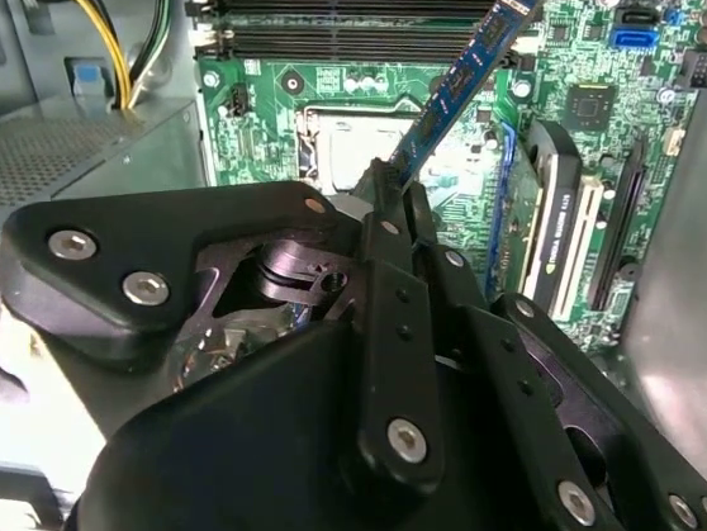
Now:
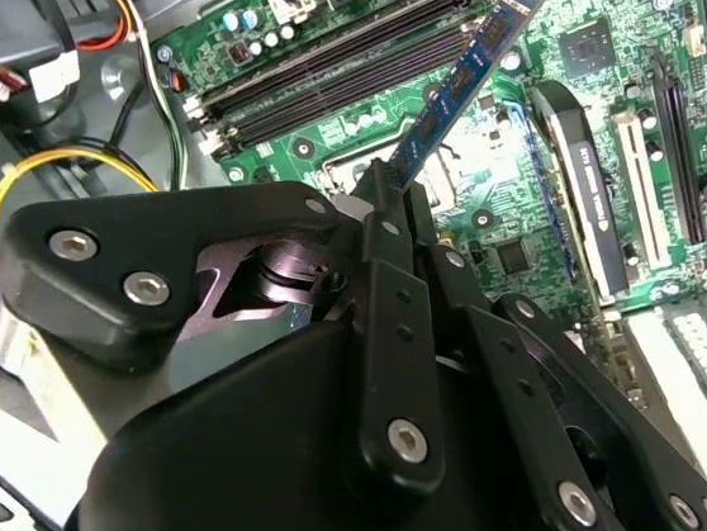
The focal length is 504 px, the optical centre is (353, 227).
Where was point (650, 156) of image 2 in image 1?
[596, 223]
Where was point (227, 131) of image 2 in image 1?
[224, 31]
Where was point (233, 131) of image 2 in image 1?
[230, 34]
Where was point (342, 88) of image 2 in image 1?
[359, 41]
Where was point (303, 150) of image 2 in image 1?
[291, 84]
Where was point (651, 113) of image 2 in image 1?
[612, 187]
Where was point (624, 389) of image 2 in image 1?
hidden
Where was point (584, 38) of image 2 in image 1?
[590, 97]
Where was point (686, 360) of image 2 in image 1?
hidden
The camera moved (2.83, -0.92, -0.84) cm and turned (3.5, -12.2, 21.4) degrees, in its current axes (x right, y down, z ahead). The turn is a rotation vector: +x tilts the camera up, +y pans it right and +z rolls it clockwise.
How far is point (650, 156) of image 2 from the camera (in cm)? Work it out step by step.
Same point in image 1: (596, 223)
Lens distortion: small
Corrected for the turn = (596, 223) rotated by (-3.5, 12.2, -21.4) degrees = (726, 133)
Parallax in x = 726 − 650 = 76 px
Pixels from centre = 726 − 353 = 373 px
Depth = (focal length × move right − pixels from centre × move ahead) ÷ parallax = (504 × 2.83 − 373 × (-0.84)) ÷ 76 = (1426.32 − (-313.32)) ÷ 76 = 1739.64 ÷ 76 = 22.9 cm
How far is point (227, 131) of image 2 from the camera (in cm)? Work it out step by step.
Same point in image 1: (224, 31)
Lens distortion: small
Corrected for the turn = (224, 31) rotated by (-3.5, 12.2, -21.4) degrees = (280, 110)
Parallax in x = 280 − 227 = 53 px
Pixels from centre = 280 − 353 = -73 px
Depth = (focal length × move right − pixels from centre × move ahead) ÷ parallax = (504 × 2.83 − (-73) × (-0.84)) ÷ 53 = (1426.32 − 61.32) ÷ 53 = 1365 ÷ 53 = 25.8 cm
